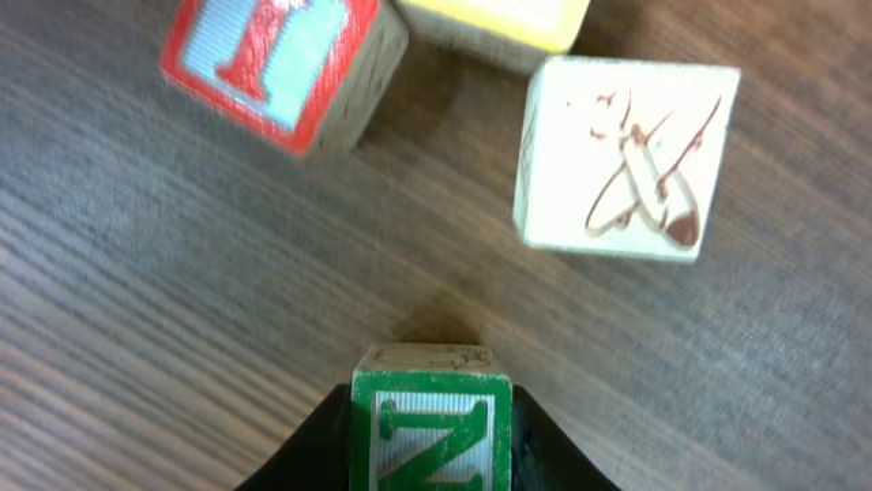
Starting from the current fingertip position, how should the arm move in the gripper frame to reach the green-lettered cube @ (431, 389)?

right: 0.0 centimetres, up: 1.5 centimetres, back: 1.1 centimetres

